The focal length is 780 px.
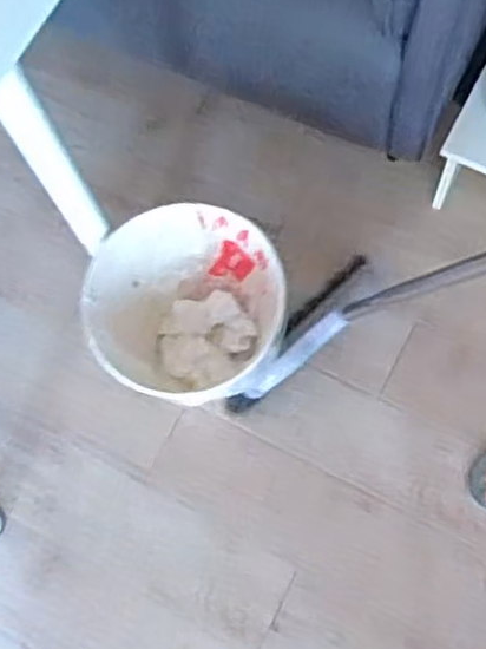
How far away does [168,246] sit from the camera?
1.137 m

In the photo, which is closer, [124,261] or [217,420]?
[124,261]

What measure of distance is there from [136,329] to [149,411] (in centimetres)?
13.6

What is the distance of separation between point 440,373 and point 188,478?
17.58 inches

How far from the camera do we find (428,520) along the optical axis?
1.214 metres

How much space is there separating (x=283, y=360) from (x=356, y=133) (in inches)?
15.31

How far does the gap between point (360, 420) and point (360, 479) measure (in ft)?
0.310

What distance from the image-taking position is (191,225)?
1.117m

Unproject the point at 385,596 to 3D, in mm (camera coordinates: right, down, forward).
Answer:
(216, 412, 1186)

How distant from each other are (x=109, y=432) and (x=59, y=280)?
300 millimetres

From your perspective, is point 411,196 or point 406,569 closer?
point 406,569

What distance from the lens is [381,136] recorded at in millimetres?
1222

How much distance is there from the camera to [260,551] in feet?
3.973

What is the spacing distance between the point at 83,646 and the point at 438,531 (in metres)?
0.564

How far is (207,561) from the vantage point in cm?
121.1

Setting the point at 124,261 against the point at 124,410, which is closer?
the point at 124,261

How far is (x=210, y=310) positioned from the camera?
128.7cm

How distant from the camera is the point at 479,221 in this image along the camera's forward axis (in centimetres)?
135.8

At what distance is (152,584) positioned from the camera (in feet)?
3.951

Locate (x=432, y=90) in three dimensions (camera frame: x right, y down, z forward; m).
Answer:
(0.291, -0.360, 1.191)

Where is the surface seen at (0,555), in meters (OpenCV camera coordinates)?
(-0.372, 0.354, 1.220)
